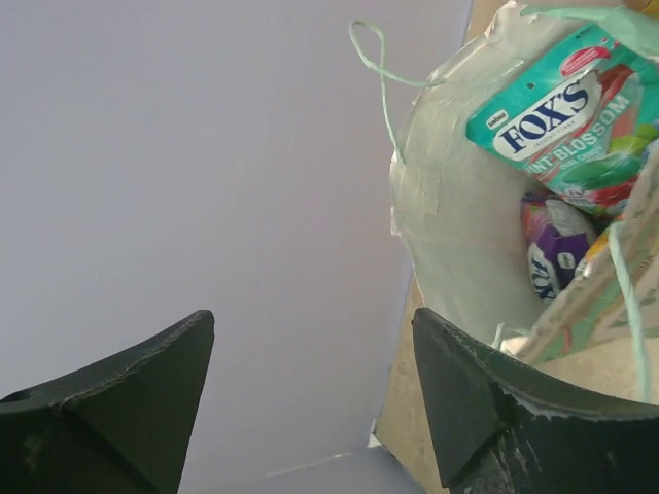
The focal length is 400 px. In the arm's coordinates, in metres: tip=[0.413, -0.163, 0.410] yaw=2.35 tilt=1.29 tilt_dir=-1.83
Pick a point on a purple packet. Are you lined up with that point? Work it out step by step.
Purple packet: at (559, 232)
Spot straight below the gripper: (569, 313)
Error right in the image ≈ -0.042 m
Error up in the image ≈ 0.061 m
Image right, in the arm's axes = (cos(yaw), sin(yaw)) = (cos(2.35), sin(2.35)) = (-0.703, 0.711)
Image up, in the arm's axes = (-sin(yaw), cos(yaw)) = (-0.711, -0.703)
Move = error right × image right + error up × image up = -0.042 × (-0.703, 0.711) + 0.061 × (-0.711, -0.703) = (-0.014, -0.073) m
Target = tip + move = (0.413, -0.163) + (-0.014, -0.073) = (0.399, -0.236) m
Distance to move = √((-0.014)² + (-0.073)²) = 0.074 m
Lined up (within 0.02 m)? 0.074 ≥ 0.02, so no
